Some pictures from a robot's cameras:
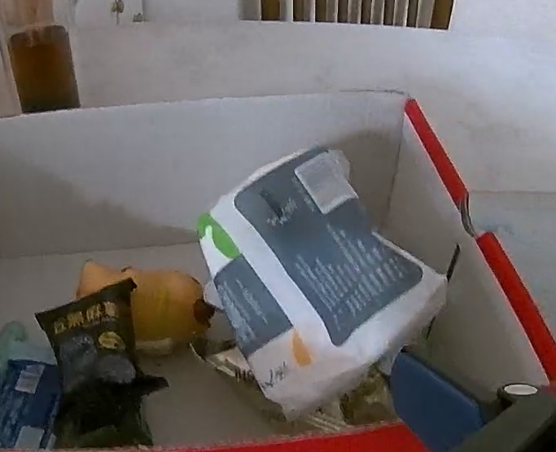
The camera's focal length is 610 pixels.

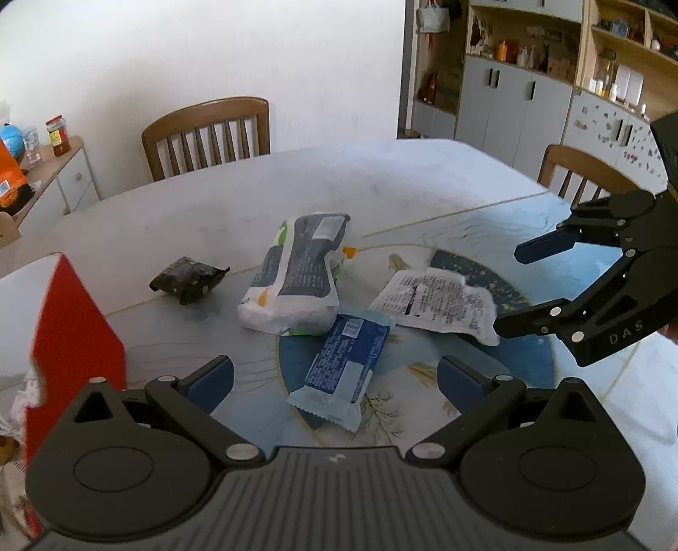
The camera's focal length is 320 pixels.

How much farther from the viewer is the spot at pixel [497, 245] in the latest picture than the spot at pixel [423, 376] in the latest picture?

By about 12.5 cm.

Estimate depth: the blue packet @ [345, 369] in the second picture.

That's 21.4 cm.

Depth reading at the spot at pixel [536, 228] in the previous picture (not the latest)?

44.8 cm.

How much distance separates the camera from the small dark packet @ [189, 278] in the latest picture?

Estimated at 25.5 cm.

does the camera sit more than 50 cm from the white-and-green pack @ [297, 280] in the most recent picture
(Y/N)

N.

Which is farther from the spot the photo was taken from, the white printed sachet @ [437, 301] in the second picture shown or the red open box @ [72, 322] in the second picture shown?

The farther one is the white printed sachet.

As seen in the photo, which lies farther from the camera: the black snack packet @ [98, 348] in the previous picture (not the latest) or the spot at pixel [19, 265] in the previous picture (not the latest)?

The spot at pixel [19, 265] in the previous picture (not the latest) is the more distant one.

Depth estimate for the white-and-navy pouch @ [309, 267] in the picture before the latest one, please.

The white-and-navy pouch @ [309, 267] in the picture before the latest one sits about 27.0 cm away.

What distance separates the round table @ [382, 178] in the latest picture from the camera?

I'd estimate 46.8 cm.

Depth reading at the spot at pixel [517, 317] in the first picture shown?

Around 24.6 cm.

